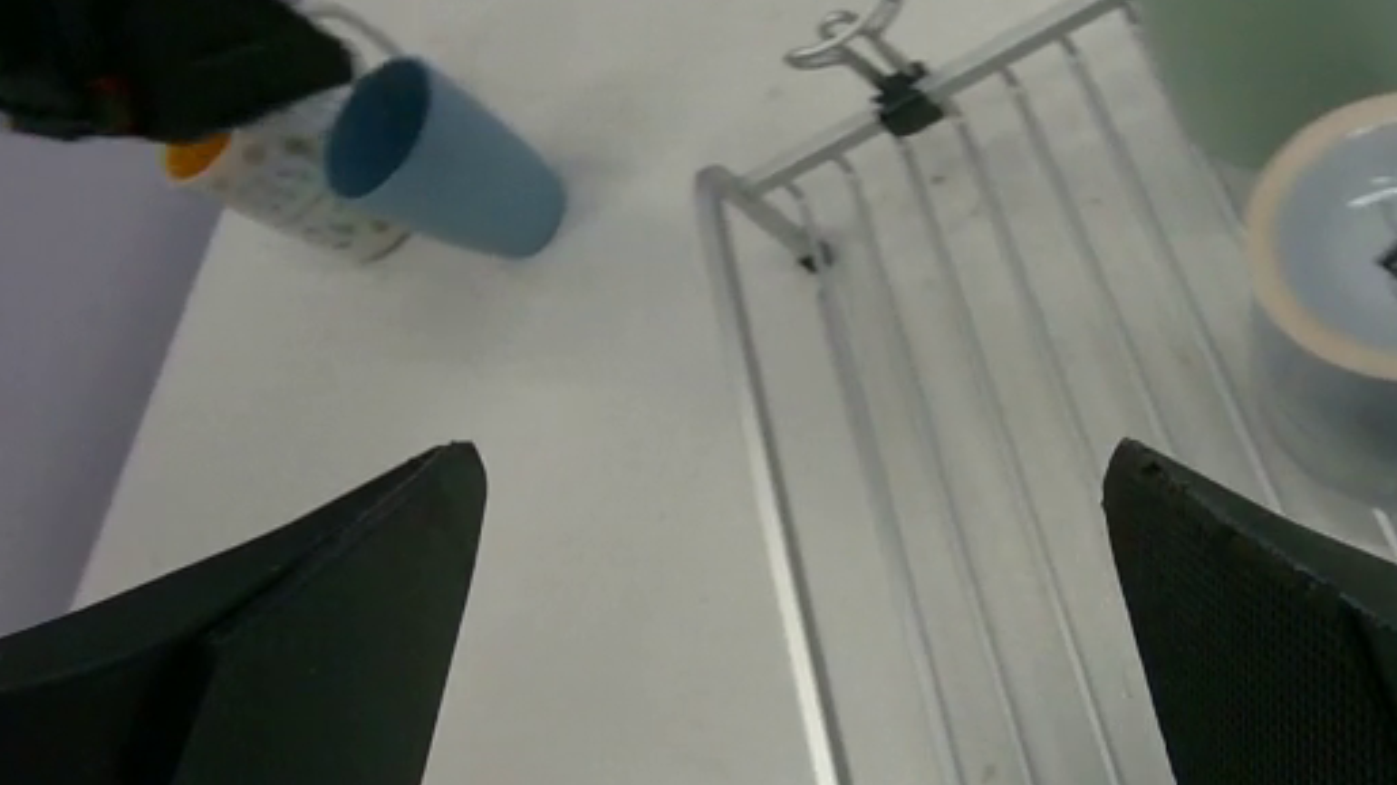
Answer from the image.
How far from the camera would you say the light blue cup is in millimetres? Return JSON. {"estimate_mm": 482}
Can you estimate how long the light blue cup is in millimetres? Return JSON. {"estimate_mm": 118}
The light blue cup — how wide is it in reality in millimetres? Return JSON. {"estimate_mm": 68}
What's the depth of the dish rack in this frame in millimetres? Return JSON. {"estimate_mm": 419}
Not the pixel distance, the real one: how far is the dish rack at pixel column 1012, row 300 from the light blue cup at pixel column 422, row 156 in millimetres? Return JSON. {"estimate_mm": 269}
